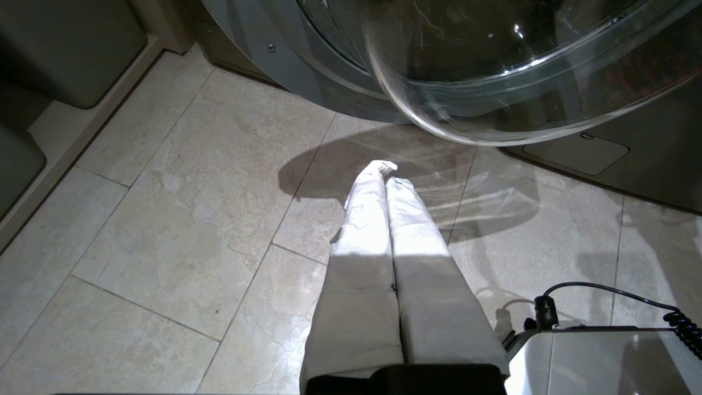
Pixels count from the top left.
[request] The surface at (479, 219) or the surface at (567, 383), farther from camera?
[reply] The surface at (479, 219)
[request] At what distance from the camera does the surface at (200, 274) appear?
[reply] 715 mm
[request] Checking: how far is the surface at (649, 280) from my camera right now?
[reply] 730 mm
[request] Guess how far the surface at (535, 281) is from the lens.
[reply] 725 mm
